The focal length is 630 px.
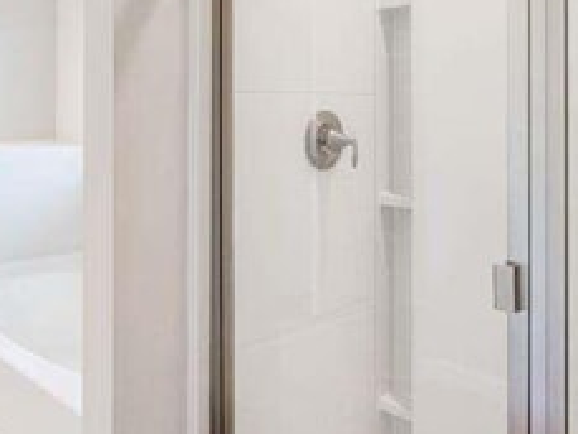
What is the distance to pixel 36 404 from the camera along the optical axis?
73.1 inches

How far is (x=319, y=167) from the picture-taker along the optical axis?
1.77m

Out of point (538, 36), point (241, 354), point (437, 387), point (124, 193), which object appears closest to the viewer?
point (538, 36)

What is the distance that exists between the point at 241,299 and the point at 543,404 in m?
0.64

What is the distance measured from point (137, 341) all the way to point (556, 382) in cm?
78

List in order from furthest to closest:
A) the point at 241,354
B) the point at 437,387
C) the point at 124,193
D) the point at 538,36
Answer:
1. the point at 437,387
2. the point at 241,354
3. the point at 124,193
4. the point at 538,36

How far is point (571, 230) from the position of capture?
123cm

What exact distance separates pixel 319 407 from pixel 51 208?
1622 millimetres

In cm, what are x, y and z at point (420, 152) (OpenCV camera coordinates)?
(31, -18, 181)

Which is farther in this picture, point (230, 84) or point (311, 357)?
point (311, 357)

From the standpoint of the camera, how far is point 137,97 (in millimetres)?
1367

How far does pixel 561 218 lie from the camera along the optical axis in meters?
1.17

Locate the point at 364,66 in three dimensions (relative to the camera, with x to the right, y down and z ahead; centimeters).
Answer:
(18, -41, 176)

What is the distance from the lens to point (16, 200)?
8.89ft

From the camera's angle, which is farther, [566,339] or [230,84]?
[230,84]

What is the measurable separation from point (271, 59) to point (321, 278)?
61 cm

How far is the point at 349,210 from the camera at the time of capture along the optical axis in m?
1.83

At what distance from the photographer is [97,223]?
4.52 feet

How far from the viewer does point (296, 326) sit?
1777 mm

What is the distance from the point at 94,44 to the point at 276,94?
0.49 meters

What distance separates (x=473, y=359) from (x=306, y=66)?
0.84m

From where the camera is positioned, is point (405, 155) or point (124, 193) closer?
point (124, 193)

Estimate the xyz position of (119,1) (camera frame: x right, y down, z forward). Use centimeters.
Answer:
(-36, -47, 129)
